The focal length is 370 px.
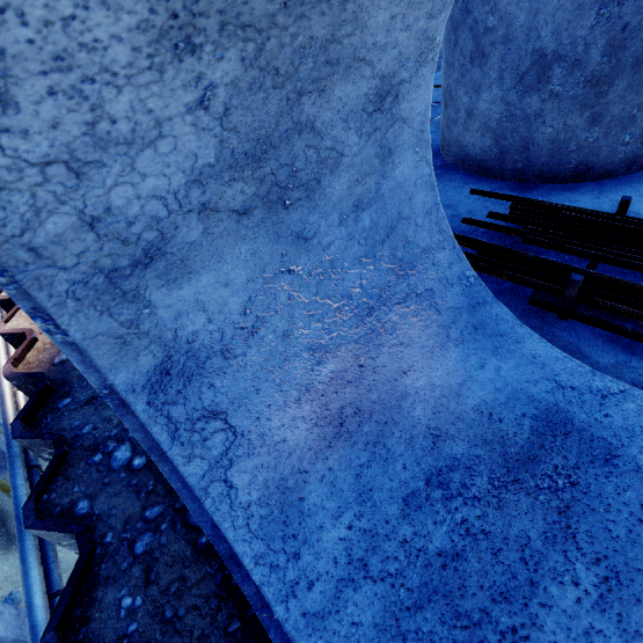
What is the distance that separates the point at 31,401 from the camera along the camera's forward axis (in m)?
1.89

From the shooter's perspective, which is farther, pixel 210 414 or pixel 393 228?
pixel 393 228

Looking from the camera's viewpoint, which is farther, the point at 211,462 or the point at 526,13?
the point at 526,13

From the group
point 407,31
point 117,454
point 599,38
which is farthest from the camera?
point 599,38

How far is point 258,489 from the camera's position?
3.47ft

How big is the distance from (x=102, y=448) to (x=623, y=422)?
1.94 metres

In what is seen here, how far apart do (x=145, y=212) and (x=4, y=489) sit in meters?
5.66

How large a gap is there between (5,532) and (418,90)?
30.4m

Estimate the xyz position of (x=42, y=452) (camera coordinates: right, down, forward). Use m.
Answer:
(-1.29, 0.60, 1.81)

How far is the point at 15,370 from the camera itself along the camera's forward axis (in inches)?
84.8

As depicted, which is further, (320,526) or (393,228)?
(393,228)

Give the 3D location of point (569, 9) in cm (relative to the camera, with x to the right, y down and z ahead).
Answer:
(130, -163, 182)

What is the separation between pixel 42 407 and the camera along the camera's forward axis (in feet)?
6.33

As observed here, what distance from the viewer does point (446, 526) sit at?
1.02 m

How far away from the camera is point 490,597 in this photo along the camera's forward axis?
0.89 meters

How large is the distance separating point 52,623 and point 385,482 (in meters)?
1.08

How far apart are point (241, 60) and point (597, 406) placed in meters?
1.38

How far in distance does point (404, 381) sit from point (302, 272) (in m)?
0.50

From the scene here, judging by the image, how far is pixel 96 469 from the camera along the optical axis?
1.57 meters

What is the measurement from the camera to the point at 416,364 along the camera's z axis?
128 centimetres

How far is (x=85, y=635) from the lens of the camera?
3.88 ft

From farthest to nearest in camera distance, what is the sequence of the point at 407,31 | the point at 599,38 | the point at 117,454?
the point at 599,38 → the point at 117,454 → the point at 407,31

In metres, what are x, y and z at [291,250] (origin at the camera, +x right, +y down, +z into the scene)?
(-0.09, -0.21, 1.10)
